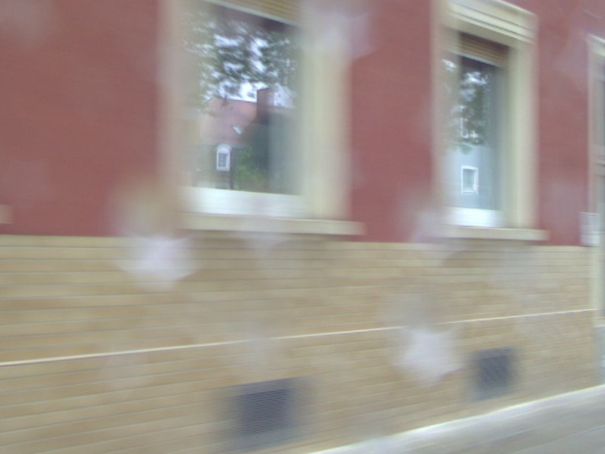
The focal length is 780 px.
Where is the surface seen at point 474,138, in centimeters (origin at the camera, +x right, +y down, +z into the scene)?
(166, -82, 774)

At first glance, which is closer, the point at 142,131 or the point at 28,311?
the point at 28,311

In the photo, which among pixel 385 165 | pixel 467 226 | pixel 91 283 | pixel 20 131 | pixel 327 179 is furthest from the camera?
pixel 467 226

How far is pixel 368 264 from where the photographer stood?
584 cm

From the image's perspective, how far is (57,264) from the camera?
4077 millimetres

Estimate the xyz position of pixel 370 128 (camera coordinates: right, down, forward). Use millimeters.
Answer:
(498, -697, 5843)

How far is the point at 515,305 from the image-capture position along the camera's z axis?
283 inches

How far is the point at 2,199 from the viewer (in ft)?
12.6

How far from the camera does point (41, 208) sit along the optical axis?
402 cm

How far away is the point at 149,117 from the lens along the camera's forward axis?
4.50 m

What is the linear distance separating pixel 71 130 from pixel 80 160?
0.16 meters

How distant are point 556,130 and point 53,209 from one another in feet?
17.4

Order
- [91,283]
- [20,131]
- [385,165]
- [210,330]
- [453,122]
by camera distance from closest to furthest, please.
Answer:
1. [20,131]
2. [91,283]
3. [210,330]
4. [385,165]
5. [453,122]

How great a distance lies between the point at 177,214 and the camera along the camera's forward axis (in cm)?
460

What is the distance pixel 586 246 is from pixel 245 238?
4.50 meters

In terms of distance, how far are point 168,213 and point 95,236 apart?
50 cm

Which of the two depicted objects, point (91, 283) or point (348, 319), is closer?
point (91, 283)

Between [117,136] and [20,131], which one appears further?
[117,136]

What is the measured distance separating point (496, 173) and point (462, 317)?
5.00ft

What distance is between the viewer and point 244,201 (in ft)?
17.1

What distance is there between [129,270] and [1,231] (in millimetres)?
784

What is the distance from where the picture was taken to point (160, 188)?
4556 millimetres

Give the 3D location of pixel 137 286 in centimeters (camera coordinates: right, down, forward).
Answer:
(-95, 33, 441)
